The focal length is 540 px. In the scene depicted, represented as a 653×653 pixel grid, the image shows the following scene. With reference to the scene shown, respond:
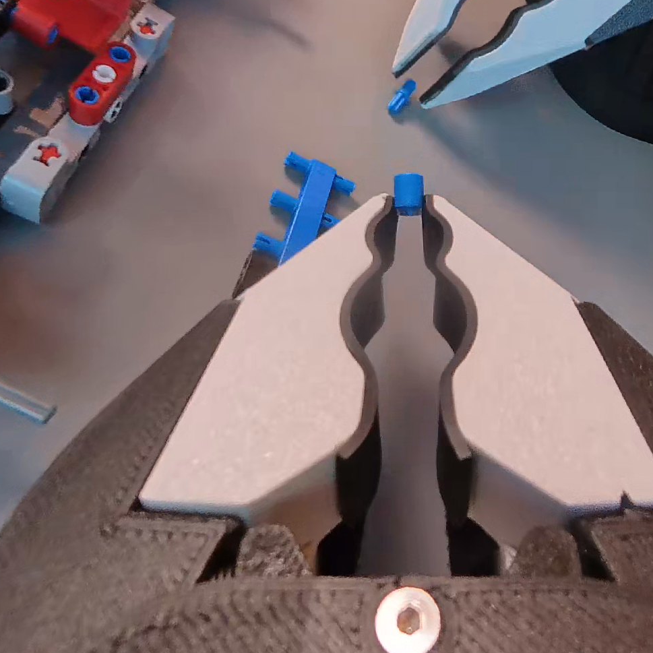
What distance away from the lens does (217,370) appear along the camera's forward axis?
0.09 meters

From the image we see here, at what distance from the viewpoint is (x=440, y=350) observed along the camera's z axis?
177mm

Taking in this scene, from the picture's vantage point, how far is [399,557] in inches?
5.99

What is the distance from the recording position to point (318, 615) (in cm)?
5.6

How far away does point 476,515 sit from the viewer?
0.258 feet

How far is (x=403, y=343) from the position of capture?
17.2 centimetres

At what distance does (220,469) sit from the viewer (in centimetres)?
7.4

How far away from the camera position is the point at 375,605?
0.06m

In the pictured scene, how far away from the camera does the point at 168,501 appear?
7.2 centimetres
